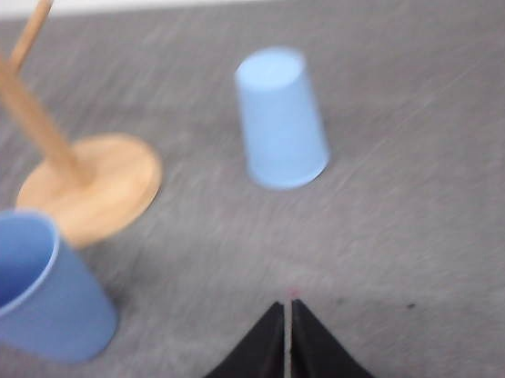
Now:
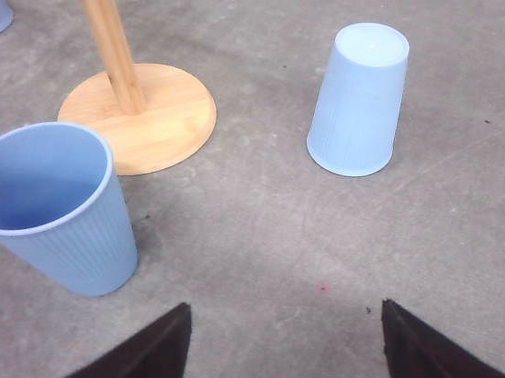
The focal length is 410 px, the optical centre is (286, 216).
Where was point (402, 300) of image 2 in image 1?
[368, 283]
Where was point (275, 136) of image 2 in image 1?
[219, 170]
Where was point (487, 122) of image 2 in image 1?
[405, 104]
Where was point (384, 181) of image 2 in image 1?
[327, 182]
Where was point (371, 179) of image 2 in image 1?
[315, 183]
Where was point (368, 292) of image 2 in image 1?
[337, 284]
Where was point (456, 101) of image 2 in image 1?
[374, 94]
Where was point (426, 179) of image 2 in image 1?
[364, 169]
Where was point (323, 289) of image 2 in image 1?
[294, 293]
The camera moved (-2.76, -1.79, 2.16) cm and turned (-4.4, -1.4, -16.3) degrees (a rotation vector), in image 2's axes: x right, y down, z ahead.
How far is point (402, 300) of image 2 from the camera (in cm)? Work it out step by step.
In image 1: (368, 283)
Lens distortion: small
Corrected for the turn = (368, 283) rotated by (4.4, 1.4, 16.3) degrees = (360, 273)
Disparity in x = 360 − 402 = -42 px
Pixels from centre = 360 − 286 = 74 px
Depth = (focal length × move right − pixels from centre × move ahead) / disparity = (410 × (-2.76) − 74 × 2.16) / (-42) = (-1131.6 − 159.84) / (-42) = -1291.44 / (-42) = 30.7 cm
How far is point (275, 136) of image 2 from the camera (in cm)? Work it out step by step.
In image 1: (219, 170)
Lens distortion: small
Corrected for the turn = (219, 170) rotated by (4.4, 1.4, 16.3) degrees = (249, 123)
Disparity in x = 249 − 275 = -26 px
Pixels from centre = 249 − 286 = -37 px
Depth = (focal length × move right − pixels from centre × move ahead) / disparity = (410 × (-2.76) − (-37) × 2.16) / (-26) = (-1131.6 − (-79.92)) / (-26) = -1051.68 / (-26) = 40.4 cm
